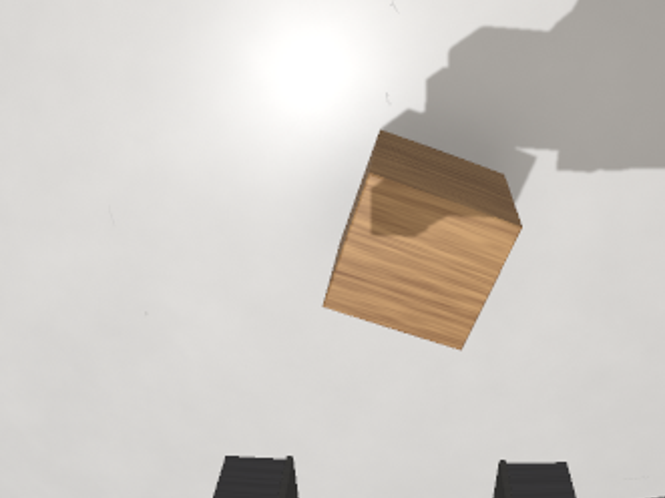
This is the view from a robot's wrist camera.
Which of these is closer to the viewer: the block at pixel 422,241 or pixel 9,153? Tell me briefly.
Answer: The closer one is the block at pixel 422,241.
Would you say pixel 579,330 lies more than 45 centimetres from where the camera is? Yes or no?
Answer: no
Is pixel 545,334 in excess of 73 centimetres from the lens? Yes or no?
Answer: no
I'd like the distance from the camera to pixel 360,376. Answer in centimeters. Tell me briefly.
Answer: Its depth is about 32.7 centimetres.
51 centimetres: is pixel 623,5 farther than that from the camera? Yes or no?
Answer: no
